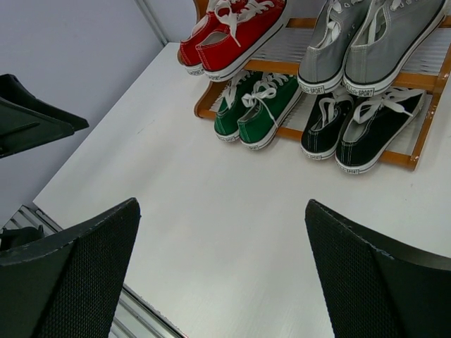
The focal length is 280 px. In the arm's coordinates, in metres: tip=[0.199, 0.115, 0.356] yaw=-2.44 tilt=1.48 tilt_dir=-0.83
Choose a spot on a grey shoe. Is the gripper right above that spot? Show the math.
Grey shoe: pixel (397, 24)
Spot straight below the gripper: (306, 300)
Error right in the image ≈ 0.186 m
Error up in the image ≈ 0.281 m
Image right, in the arm's axes = (cos(yaw), sin(yaw)) = (cos(-2.44), sin(-2.44)) = (-0.764, -0.645)
Image up, in the arm's axes = (-sin(yaw), cos(yaw)) = (0.645, -0.764)
Move = error right × image right + error up × image up = 0.186 × (-0.764, -0.645) + 0.281 × (0.645, -0.764) = (0.039, -0.335) m
Goal = tip + move = (0.199, 0.115) + (0.039, -0.335) = (0.238, -0.220) m
Distance to move = √(0.039² + (-0.335)²) = 0.337 m
Lined up (within 0.02 m)? 0.337 ≥ 0.02, so no
